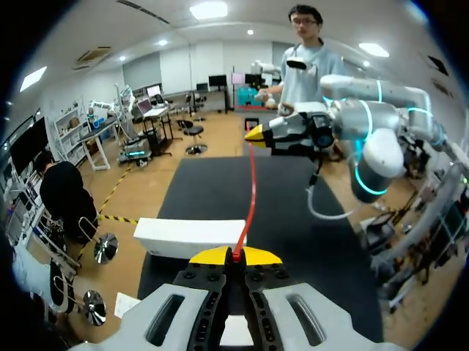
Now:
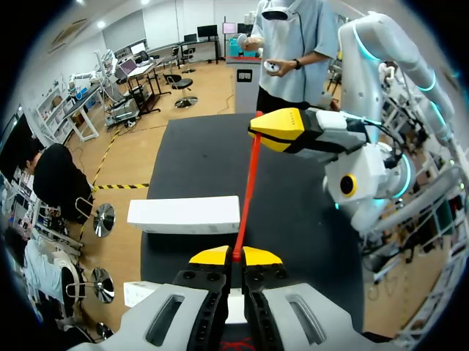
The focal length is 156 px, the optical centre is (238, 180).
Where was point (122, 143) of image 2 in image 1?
[133, 180]
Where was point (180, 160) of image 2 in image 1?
[190, 193]
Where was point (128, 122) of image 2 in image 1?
[140, 161]
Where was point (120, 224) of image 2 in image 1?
[122, 256]
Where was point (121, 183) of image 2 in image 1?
[127, 217]
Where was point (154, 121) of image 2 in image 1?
[165, 164]
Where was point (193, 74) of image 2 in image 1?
[203, 122]
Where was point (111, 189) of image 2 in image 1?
[117, 221]
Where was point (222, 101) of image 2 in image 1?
[231, 150]
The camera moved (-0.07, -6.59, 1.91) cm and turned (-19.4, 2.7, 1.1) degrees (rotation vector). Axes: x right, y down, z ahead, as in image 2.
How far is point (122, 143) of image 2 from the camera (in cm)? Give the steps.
Same point in image 1: (133, 180)
Lens distortion: too large to triangulate
Depth by eye: about 170.3 cm
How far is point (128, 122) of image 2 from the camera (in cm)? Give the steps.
Same point in image 1: (140, 161)
Lens distortion: too large to triangulate
Depth by eye: about 185.9 cm
